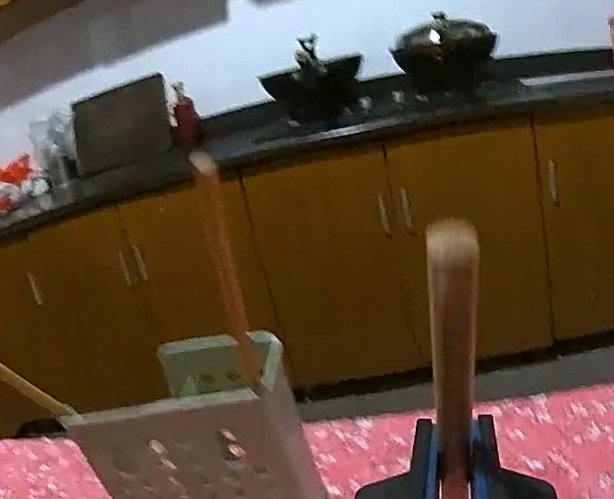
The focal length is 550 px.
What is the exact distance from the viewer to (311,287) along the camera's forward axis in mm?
1510

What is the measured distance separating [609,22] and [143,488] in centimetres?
197.0

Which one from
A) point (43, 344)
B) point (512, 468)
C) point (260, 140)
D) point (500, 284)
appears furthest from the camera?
point (43, 344)

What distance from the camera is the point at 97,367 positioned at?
171.3cm

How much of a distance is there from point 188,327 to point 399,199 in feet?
2.336

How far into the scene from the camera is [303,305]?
1.532m

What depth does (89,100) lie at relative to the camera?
6.511 ft

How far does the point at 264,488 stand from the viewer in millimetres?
290

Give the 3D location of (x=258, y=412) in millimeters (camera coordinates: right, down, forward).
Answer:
(-27, 80, 269)

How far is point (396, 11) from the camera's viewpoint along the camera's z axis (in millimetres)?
1766

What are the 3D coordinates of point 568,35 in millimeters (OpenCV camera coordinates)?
(864, -773, 1678)

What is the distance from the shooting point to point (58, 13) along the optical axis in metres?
1.960

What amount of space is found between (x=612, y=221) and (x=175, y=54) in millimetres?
1589

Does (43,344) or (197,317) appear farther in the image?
(43,344)

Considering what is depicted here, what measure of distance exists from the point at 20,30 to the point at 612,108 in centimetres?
222.4

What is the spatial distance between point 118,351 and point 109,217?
0.426 metres

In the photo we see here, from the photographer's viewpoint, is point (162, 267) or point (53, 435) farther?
point (53, 435)

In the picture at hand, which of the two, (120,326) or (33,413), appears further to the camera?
(33,413)

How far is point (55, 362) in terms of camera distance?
1.735 metres

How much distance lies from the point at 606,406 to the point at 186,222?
127.6cm

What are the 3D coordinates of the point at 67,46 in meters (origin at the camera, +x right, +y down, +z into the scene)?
(-1.009, -0.809, 1.994)

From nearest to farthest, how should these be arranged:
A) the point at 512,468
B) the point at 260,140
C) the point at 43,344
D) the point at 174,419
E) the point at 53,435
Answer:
the point at 174,419 < the point at 512,468 < the point at 260,140 < the point at 43,344 < the point at 53,435

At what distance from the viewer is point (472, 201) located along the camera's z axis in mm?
1367
